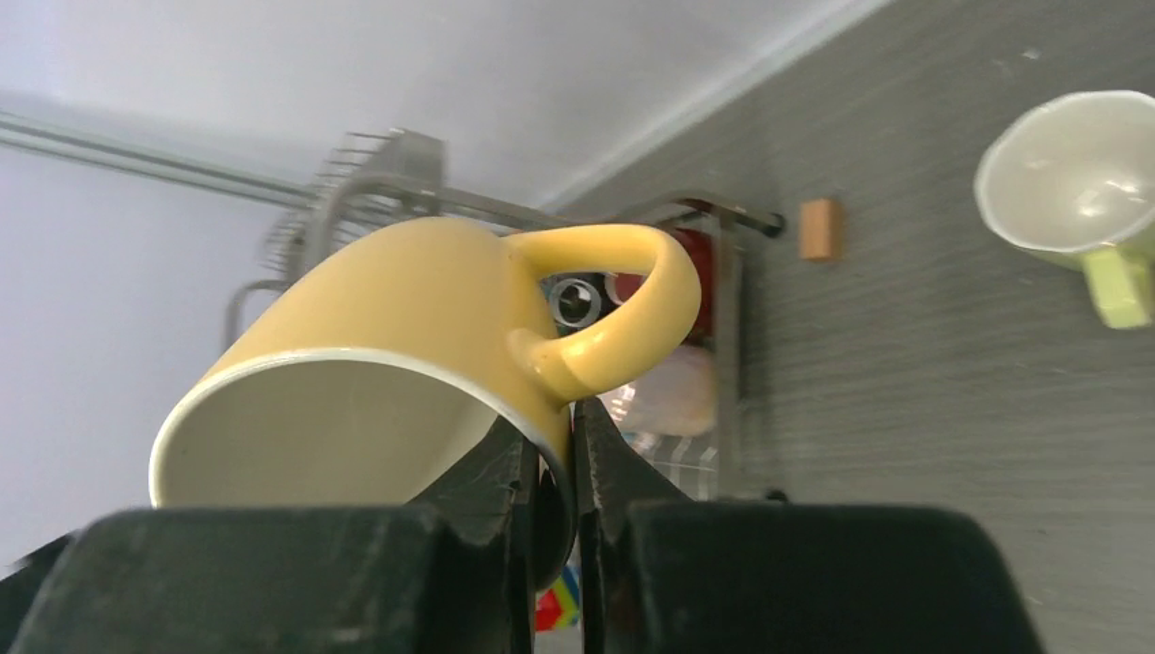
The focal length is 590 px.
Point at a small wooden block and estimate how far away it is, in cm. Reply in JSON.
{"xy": [820, 210], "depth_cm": 50.5}
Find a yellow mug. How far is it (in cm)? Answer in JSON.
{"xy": [1064, 180], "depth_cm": 35.3}
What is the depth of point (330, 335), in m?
0.10
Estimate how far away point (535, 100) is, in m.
0.68
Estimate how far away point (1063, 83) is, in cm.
39.5
